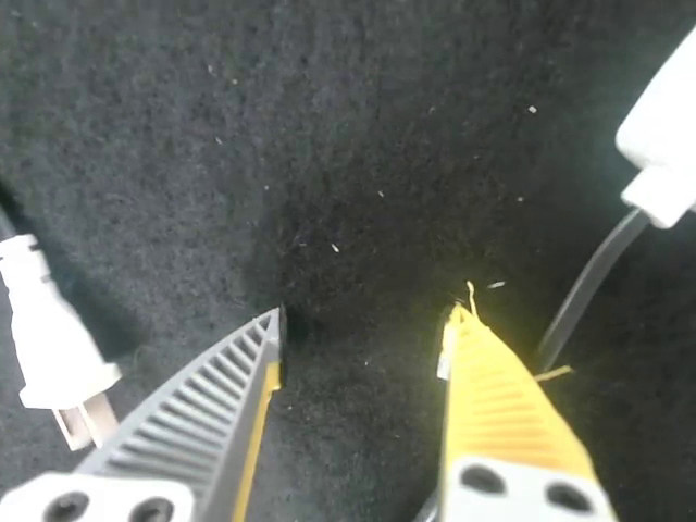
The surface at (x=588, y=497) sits 70 millimeters from the camera.
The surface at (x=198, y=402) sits 91 millimeters from the camera.
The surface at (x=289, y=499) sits 142 millimeters from the camera.
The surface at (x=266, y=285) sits 119 millimeters from the camera.
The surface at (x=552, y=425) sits 84 millimeters from the camera.
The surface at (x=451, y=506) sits 68 millimeters from the camera.
